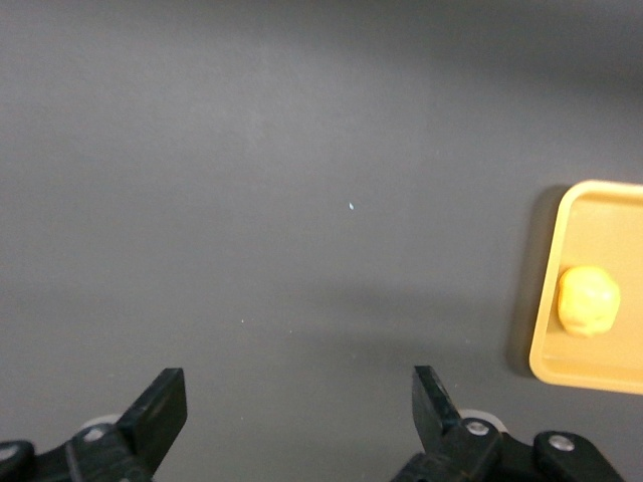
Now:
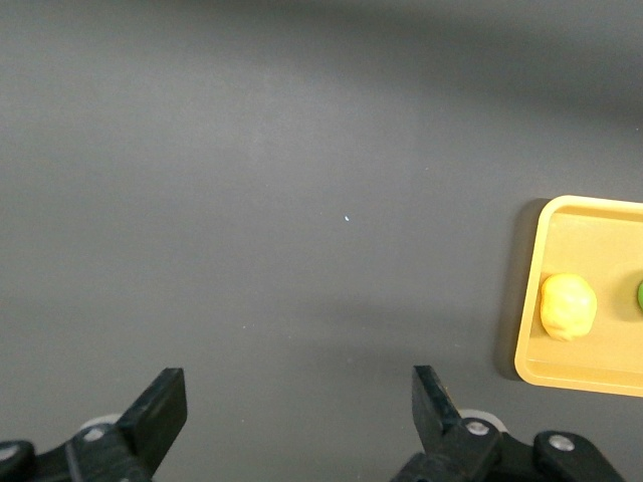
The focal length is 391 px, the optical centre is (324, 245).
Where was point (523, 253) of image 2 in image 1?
[541, 243]
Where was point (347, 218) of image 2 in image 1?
[351, 206]
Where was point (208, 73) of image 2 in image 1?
[202, 49]
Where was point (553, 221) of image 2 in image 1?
[573, 209]
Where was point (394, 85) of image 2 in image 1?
[403, 61]
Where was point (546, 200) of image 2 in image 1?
[566, 186]
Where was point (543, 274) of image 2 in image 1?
[561, 266]
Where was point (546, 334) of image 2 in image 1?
[563, 330]
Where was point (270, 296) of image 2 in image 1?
[270, 289]
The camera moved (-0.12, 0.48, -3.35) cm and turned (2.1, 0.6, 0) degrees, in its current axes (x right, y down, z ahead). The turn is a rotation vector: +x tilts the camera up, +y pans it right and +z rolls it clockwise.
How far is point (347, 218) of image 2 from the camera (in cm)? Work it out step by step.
Match in image 1: (351, 206)
Lens distortion: small
With the camera's turn undone = (351, 206) rotated by (-2.1, -0.6, 0) degrees = (347, 220)
Disparity in y = 220 − 218 = 2 px, too small to triangulate
Depth ≈ 54.1 cm
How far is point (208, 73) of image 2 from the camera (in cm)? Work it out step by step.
Match in image 1: (202, 49)
Lens distortion: small
With the camera's turn undone = (202, 49) rotated by (-2.1, -0.6, 0) degrees = (200, 66)
Disparity in x = 200 − 208 = -8 px, too small to triangulate
Depth ≈ 52.3 cm
